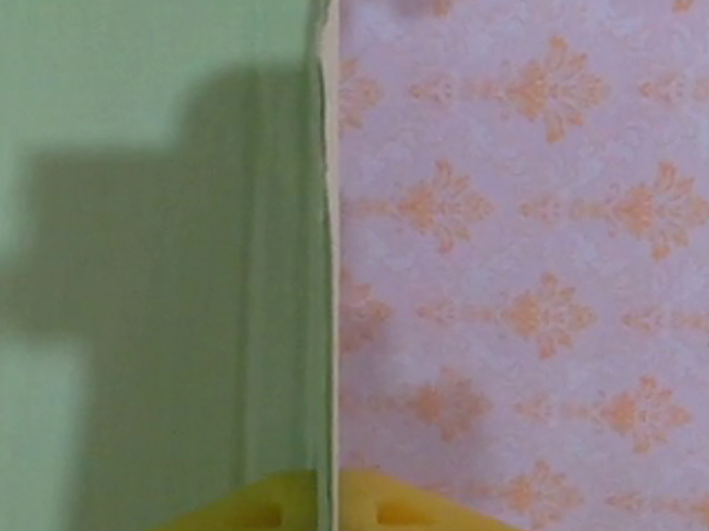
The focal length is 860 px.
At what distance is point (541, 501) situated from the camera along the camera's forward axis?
0.603 m

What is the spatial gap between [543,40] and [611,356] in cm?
20.4

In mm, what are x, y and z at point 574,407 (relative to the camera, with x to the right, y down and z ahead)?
(140, 90, 563)

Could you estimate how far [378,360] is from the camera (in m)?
0.569

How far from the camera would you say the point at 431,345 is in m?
0.557

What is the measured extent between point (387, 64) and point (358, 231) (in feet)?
0.348

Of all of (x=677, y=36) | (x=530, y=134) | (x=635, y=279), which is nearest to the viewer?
(x=677, y=36)

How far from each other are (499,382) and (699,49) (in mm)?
239

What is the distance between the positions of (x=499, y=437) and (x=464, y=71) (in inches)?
9.88

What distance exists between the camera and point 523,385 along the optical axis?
0.561 meters

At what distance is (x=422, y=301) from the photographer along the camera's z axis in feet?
1.780

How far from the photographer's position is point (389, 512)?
0.275 feet

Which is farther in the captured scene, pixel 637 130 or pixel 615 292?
pixel 615 292

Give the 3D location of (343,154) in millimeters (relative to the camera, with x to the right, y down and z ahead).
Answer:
(-7, -66, 502)

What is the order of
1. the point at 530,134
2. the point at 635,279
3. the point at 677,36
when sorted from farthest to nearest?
the point at 635,279, the point at 530,134, the point at 677,36

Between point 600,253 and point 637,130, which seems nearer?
point 637,130

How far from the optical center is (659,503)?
0.589 meters

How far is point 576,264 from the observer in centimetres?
51.5

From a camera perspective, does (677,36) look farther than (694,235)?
No

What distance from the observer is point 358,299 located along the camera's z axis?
54.9 cm

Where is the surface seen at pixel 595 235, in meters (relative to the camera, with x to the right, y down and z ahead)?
(0.140, -0.018, 0.505)

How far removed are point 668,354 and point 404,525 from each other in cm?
49.3

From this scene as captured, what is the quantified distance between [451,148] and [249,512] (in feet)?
1.390
